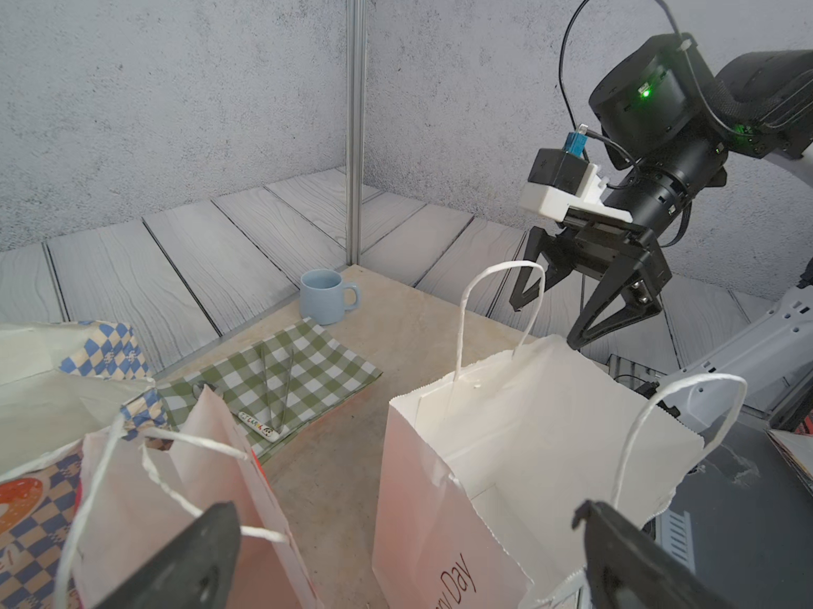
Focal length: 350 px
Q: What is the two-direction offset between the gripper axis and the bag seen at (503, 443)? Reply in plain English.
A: Move the gripper 12.8 cm right and 23.9 cm down.
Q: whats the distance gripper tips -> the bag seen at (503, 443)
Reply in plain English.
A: Estimated at 37.3 cm.
